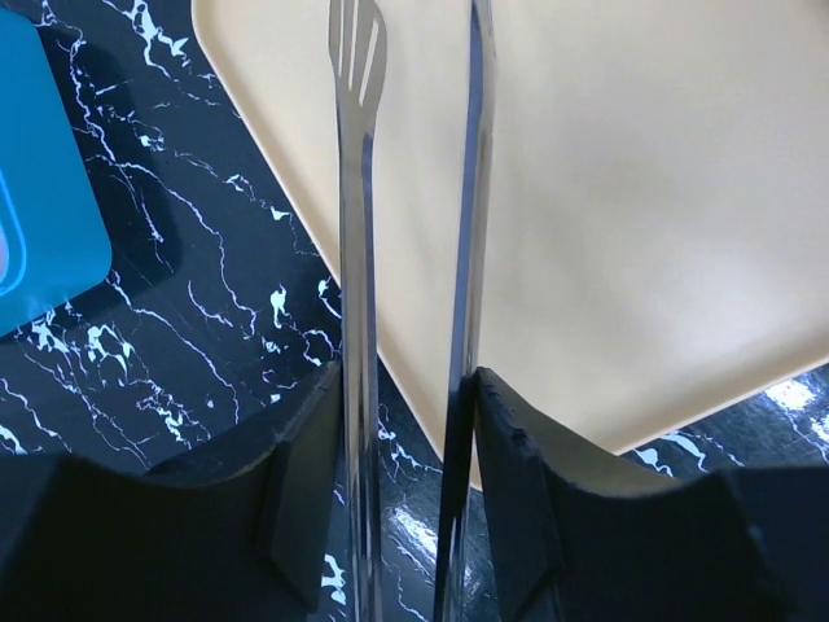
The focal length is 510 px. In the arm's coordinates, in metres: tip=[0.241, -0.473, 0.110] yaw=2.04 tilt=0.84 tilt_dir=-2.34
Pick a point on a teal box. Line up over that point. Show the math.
Teal box: at (56, 252)
Spot straight below the gripper: (478, 342)
Offset right in the picture: about -0.239 m
Offset up in the picture: about 0.042 m
Picture right, in the arm's axes = (cos(yaw), sin(yaw)) = (cos(2.04), sin(2.04)) = (-0.452, 0.892)
Picture up, in the arm's axes = (-sin(yaw), cos(yaw)) = (-0.892, -0.452)
Move = offset right * picture right + offset up * picture up = -0.239 * (-0.452, 0.892) + 0.042 * (-0.892, -0.452) = (0.071, -0.232) m
New position = tip + move = (0.241, -0.473) + (0.071, -0.232) = (0.312, -0.705) m
Length of the move = sqrt(0.071^2 + (-0.232)^2) = 0.243 m
Lined up before the move (within 0.02 m)? 0.243 >= 0.02, so no
